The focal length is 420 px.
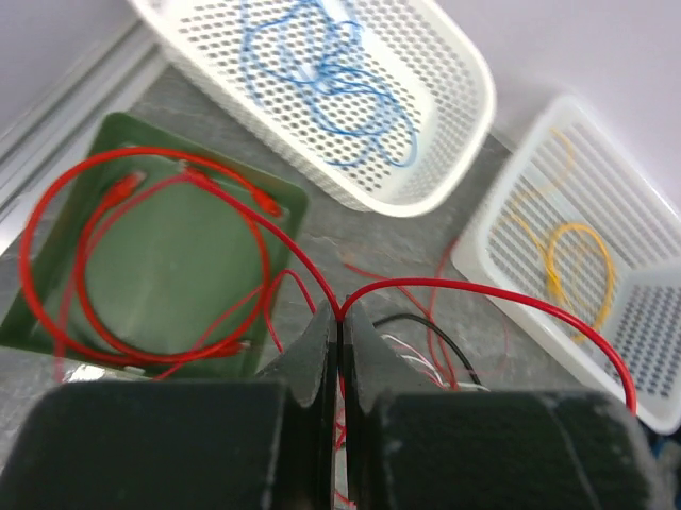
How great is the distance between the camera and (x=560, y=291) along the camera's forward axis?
56.2 cm

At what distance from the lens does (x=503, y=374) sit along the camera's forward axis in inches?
20.45

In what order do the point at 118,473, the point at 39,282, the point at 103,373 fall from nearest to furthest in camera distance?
the point at 118,473, the point at 39,282, the point at 103,373

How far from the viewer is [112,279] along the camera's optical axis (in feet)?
1.20

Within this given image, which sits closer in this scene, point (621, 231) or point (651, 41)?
point (651, 41)

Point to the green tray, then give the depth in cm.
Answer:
(160, 266), 38.3 cm

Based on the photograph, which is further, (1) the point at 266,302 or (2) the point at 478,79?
(2) the point at 478,79

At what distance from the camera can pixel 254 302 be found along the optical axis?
41.1cm

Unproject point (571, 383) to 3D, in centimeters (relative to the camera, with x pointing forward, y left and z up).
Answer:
(56.1, -30.5, -17.2)

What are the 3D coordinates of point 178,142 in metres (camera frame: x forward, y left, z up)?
(0.357, 0.145, 0.098)

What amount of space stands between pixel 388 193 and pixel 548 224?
25.4 cm

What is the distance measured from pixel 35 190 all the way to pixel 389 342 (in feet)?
1.21

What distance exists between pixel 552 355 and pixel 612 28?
0.38 metres

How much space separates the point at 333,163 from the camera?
1.513ft

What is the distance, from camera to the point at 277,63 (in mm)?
453

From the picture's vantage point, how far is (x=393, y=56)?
504 millimetres

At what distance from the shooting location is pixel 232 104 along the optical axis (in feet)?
1.25

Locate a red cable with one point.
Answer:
[480, 288]

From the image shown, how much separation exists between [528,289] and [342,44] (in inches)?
15.18
